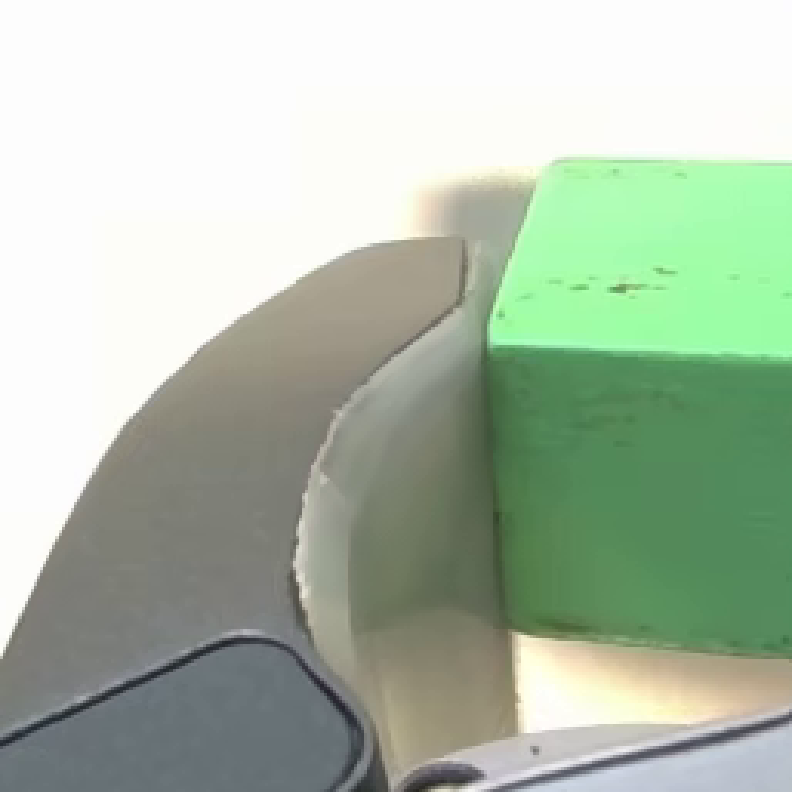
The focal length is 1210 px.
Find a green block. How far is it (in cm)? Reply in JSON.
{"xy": [710, 396], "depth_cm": 10.1}
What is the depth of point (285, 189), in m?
0.14
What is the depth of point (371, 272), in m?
0.11
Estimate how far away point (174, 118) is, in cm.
13.9
